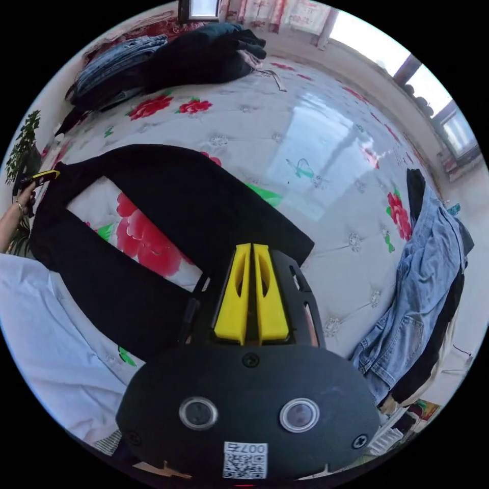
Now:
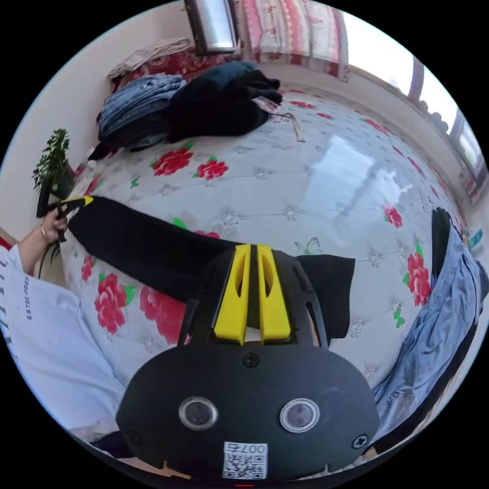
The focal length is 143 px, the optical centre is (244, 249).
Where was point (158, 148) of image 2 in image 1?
[134, 101]
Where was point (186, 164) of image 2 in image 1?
[167, 105]
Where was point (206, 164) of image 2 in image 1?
[188, 103]
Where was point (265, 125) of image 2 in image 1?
[247, 77]
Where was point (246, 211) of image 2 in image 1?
[234, 134]
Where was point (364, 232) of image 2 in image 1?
[348, 163]
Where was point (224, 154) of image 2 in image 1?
[207, 95]
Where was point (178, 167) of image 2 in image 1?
[157, 109]
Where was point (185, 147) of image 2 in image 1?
[164, 94]
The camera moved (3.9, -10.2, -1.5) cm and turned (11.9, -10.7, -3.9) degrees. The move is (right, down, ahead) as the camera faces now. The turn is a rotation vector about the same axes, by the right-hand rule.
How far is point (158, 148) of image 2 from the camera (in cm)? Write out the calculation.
In image 1: (134, 101)
Lens distortion: too large to triangulate
Depth ≈ 45.8 cm
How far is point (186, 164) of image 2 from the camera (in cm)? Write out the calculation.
In image 1: (167, 105)
Lens distortion: too large to triangulate
Depth ≈ 38.5 cm
